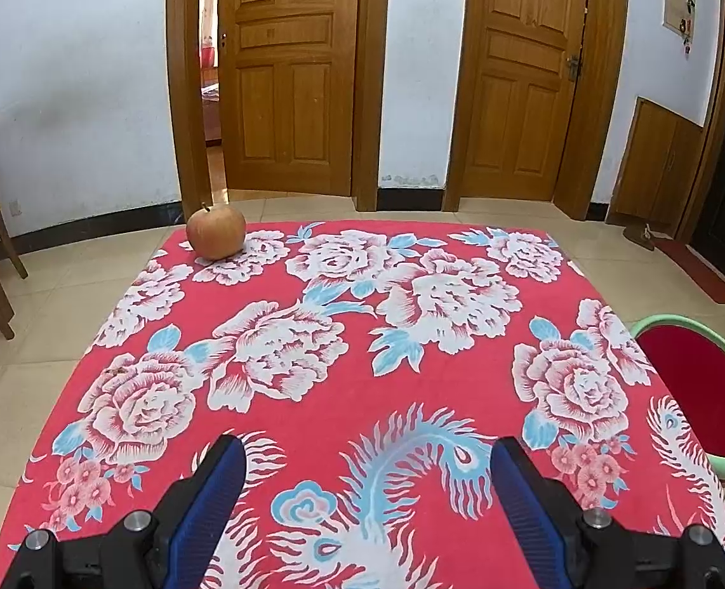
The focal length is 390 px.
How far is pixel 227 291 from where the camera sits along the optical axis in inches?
15.29

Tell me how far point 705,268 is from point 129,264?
10.965 feet

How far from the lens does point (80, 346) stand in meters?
1.109

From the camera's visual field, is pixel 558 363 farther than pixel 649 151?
No

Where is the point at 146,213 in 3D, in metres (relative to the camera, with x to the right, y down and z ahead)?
(-1.108, -0.443, 1.776)

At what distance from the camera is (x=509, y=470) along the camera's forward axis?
0.307 ft

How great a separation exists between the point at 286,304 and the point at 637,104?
245.6 centimetres

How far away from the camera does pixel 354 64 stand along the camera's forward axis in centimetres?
170.4

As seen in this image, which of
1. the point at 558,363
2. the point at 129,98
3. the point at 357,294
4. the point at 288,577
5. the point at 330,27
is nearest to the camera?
the point at 288,577

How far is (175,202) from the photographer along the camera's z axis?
178.3cm

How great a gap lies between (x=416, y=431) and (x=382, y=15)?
1.784 metres

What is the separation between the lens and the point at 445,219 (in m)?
1.934

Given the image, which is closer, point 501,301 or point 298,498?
point 298,498

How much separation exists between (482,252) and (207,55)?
2.648 metres

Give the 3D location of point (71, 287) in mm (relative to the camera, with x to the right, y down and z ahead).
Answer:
(-1306, -73, 1402)

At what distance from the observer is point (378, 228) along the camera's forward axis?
0.514 meters

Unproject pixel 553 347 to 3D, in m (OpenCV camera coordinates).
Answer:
(0.176, 0.046, 0.328)

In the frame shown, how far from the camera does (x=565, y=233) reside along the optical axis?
1.944 metres

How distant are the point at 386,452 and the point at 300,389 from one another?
82mm

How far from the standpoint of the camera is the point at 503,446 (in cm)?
10.1

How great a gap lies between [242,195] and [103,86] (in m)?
1.047

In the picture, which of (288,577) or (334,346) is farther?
(334,346)

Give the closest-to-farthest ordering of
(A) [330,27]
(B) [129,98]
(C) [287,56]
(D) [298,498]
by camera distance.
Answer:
1. (D) [298,498]
2. (B) [129,98]
3. (A) [330,27]
4. (C) [287,56]
